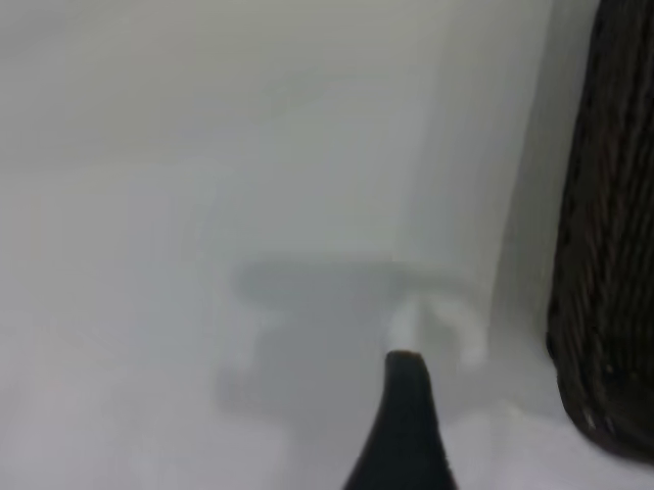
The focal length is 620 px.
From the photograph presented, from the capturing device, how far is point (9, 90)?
0.42 meters

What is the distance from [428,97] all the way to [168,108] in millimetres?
171

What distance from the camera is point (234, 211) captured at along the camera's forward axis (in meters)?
0.40

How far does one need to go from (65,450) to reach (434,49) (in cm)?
34.6

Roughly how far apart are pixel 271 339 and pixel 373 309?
0.07 m

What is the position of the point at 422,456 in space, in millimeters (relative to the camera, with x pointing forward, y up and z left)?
(89, -29, -12)

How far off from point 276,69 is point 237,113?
0.04m

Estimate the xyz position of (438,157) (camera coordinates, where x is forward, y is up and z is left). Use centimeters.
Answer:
(40.6, 6.2, -6.8)

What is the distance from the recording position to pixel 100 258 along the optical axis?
40.1 cm

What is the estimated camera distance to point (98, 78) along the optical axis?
16.47 inches

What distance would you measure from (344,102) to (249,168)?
76 mm

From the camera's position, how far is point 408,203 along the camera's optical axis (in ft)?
1.32

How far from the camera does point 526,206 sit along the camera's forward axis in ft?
1.31

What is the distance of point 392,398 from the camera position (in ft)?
0.34

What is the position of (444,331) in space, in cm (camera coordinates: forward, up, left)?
(39.0, -4.9, -6.9)

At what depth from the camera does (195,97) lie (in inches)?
16.34

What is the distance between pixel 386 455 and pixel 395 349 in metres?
0.30

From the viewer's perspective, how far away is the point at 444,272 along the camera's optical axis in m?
0.40
